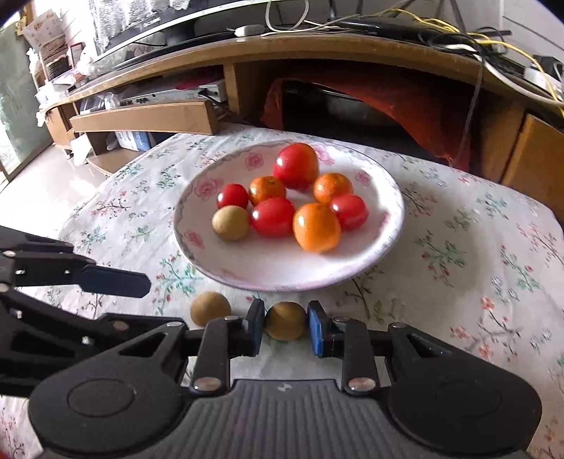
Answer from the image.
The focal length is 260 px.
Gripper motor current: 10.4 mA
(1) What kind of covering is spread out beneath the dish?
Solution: A white floral-patterned cloth
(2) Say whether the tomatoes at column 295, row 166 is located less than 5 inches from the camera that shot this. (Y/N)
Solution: N
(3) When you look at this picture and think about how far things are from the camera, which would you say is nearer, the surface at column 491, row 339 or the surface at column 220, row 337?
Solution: the surface at column 220, row 337
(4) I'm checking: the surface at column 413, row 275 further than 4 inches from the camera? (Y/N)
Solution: Y
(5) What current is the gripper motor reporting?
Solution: 10.4 mA
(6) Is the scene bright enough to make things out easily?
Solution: Yes, it's well lit
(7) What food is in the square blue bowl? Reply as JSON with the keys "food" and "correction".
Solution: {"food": "small tomatoes, or fruit that looks like them", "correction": "The bowl is round and whitish with a pink floral pattern, not square and blue."}
